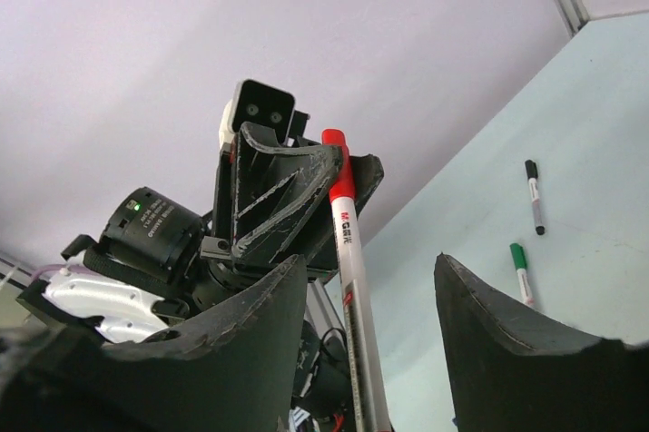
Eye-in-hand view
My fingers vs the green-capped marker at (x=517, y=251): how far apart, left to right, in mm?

173 millimetres to the right.

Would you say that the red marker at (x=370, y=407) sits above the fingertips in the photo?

No.

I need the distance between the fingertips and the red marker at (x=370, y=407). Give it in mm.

~50 millimetres.

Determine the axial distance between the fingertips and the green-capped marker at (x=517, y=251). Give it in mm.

~184 millimetres.

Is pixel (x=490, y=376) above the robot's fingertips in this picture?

No.

